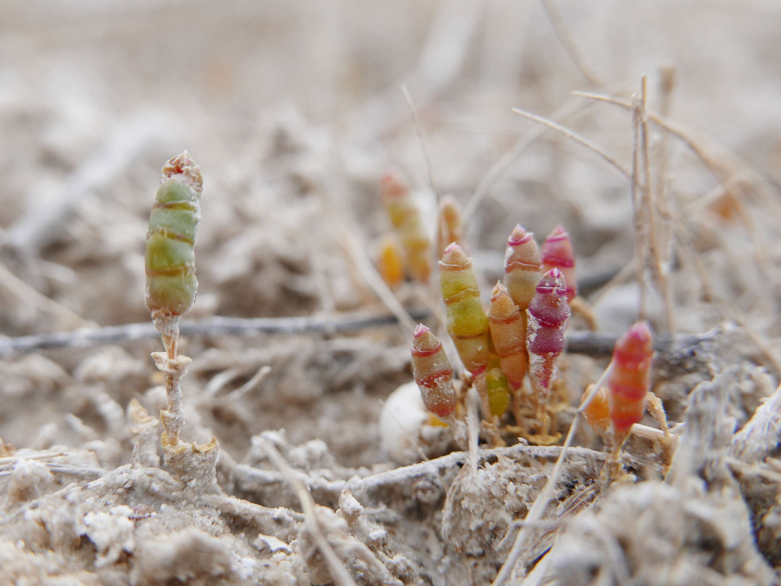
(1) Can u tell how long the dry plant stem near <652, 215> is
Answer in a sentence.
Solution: Measured end to end, the dry plant stem near <652, 215> is approximately 31 mm.
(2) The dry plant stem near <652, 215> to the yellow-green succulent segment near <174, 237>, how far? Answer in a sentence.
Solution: distance from the dry plant stem near <652, 215> to the yellow-green succulent segment near <174, 237> is roughly 53 mm
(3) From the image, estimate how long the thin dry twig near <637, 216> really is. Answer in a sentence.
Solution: Tip to tip, the thin dry twig near <637, 216> measures about 27 mm.
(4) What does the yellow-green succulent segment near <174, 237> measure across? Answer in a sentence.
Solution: The width across the yellow-green succulent segment near <174, 237> works out to 4 mm.
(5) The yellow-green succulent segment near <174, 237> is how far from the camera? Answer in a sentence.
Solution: The distance from the camera to the yellow-green succulent segment near <174, 237> is 62 mm.
